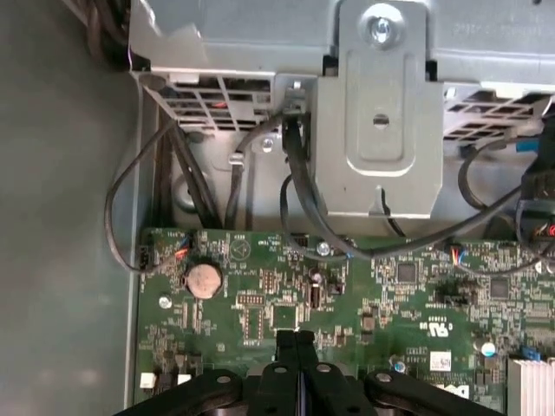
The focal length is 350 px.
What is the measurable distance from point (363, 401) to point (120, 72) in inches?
7.02

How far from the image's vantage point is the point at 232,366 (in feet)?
0.68

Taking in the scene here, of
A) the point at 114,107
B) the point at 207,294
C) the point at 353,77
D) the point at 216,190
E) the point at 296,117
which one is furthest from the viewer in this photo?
the point at 216,190

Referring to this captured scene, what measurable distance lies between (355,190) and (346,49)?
0.178 ft

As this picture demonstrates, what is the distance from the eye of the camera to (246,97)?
16.0 centimetres

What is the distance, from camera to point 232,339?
0.679 ft

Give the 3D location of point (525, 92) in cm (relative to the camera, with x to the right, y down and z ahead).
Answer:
(10.3, -4.9, 13.9)

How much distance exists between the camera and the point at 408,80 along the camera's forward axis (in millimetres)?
131

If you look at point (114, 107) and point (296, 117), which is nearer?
point (296, 117)

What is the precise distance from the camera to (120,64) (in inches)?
6.28

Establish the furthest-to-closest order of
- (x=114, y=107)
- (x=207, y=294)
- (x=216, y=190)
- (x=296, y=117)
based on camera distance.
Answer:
1. (x=216, y=190)
2. (x=207, y=294)
3. (x=114, y=107)
4. (x=296, y=117)

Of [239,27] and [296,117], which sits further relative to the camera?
[296,117]

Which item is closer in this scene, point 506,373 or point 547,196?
point 547,196

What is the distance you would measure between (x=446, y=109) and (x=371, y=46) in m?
0.06

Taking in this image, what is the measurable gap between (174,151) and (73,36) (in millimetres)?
91

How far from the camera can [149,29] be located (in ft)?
0.43

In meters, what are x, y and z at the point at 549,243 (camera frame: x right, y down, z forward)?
(0.165, 0.019, 0.204)

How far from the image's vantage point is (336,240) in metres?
0.16

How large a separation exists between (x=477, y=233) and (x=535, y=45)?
4.84 inches

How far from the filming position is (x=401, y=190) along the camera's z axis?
0.13 m

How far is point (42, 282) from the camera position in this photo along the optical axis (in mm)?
123

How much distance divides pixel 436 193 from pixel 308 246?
9.5cm

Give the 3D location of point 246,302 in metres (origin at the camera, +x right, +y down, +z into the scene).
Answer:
(-0.017, 0.055, 0.208)
